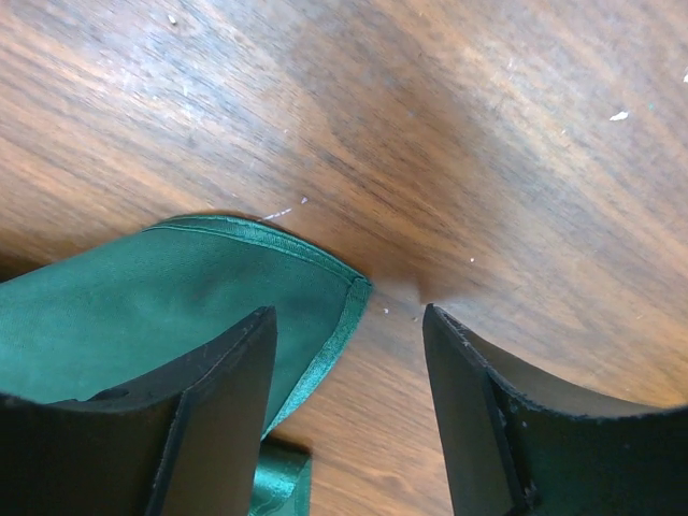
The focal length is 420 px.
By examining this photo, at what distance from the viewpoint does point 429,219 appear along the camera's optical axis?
144 mm

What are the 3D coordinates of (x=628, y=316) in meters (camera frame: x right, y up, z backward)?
(0.101, -0.019, -0.153)

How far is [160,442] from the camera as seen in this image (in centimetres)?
6.1

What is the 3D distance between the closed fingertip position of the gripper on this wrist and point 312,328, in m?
0.021

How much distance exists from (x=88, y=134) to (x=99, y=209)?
0.027 metres

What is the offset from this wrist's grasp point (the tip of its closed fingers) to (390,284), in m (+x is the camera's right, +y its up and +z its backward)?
(0.016, 0.011, -0.009)

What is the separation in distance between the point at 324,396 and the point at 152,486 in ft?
0.423

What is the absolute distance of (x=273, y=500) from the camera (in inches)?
7.68

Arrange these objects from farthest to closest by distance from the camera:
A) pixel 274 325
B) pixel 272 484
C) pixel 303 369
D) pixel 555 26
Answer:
1. pixel 272 484
2. pixel 303 369
3. pixel 274 325
4. pixel 555 26

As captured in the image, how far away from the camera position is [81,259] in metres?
0.149

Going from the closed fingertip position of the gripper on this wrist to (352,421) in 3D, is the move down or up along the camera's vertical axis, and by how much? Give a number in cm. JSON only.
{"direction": "down", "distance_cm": 5.4}

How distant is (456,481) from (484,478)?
0.025m

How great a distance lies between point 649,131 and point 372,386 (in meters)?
0.135

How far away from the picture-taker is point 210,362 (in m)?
0.092

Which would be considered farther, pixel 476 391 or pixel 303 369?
pixel 303 369

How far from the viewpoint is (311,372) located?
0.569 feet

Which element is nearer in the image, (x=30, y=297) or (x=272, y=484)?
(x=30, y=297)

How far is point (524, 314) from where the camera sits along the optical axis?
0.158m

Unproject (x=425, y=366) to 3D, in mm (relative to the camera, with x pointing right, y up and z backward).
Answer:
(30, -42, -174)

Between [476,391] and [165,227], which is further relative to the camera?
[165,227]

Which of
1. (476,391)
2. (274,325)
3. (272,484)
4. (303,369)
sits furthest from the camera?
(272,484)

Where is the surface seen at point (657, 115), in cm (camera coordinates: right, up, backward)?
(8.9, 4.3, -12.2)

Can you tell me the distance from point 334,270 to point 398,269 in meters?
0.023

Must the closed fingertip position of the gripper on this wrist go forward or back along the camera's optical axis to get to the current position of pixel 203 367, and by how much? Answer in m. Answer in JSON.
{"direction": "back", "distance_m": 0.059}

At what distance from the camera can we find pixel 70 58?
133mm

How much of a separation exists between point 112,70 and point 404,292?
0.123m

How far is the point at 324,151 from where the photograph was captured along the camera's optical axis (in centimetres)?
13.7
